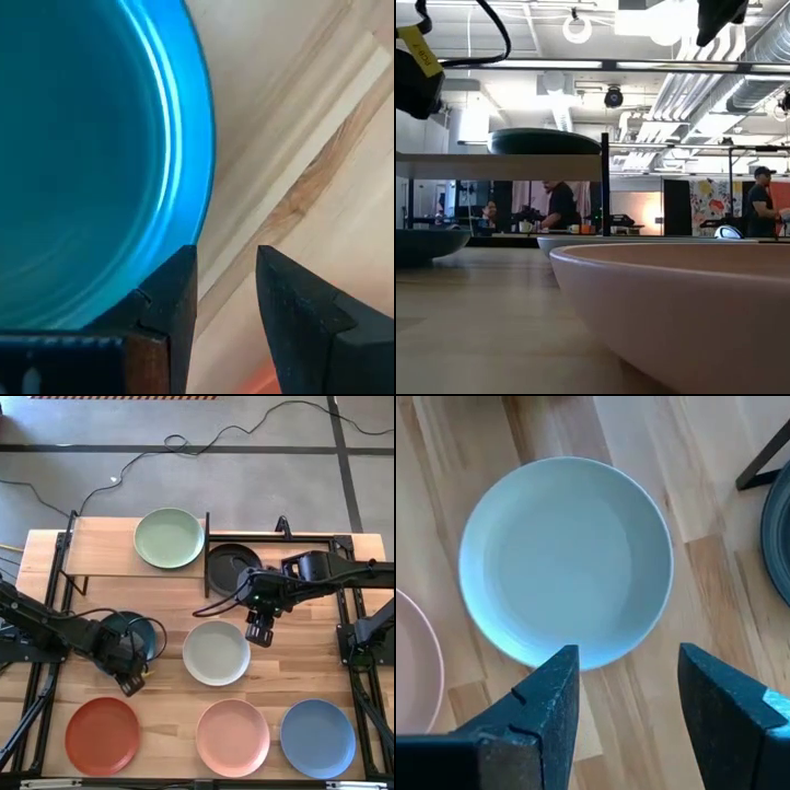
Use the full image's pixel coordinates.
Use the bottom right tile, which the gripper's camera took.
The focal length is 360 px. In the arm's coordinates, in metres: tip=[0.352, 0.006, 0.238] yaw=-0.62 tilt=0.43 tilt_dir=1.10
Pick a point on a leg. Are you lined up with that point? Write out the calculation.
Leg: pixel (779, 442)
Going straight down, the gripper lands at: (626, 633)
Error right in the picture: about 0.112 m
Error up in the picture: about 0.143 m
Picture right, in the arm's axes = (cos(yaw), sin(yaw)) = (cos(-0.62), sin(-0.62)) = (0.814, -0.581)
Picture up, in the arm's axes = (-sin(yaw), cos(yaw)) = (0.581, 0.814)
Move = error right * picture right + error up * picture up = 0.112 * (0.814, -0.581) + 0.143 * (0.581, 0.814) = (0.174, 0.051) m
New position = tip + move = (0.352, 0.006) + (0.174, 0.051) = (0.526, 0.057) m
Length of the move = sqrt(0.174^2 + 0.051^2) = 0.181 m
Lined up (within 0.02 m)? 0.181 >= 0.02, so no
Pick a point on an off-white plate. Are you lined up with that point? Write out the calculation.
Off-white plate: pixel (566, 562)
Going straight down, the gripper lands at: (626, 633)
Error right in the picture: about -0.058 m
Error up in the picture: about 0.069 m
Picture right, in the arm's axes = (cos(yaw), sin(yaw)) = (cos(-0.62), sin(-0.62)) = (0.814, -0.581)
Picture up, in the arm's axes = (-sin(yaw), cos(yaw)) = (0.581, 0.814)
Move = error right * picture right + error up * picture up = -0.058 * (0.814, -0.581) + 0.069 * (0.581, 0.814) = (-0.007, 0.090) m
New position = tip + move = (0.352, 0.006) + (-0.007, 0.090) = (0.345, 0.096) m
Length of the move = sqrt((-0.007)^2 + 0.090^2) = 0.090 m
Lined up (within 0.02 m)? 0.090 >= 0.02, so no
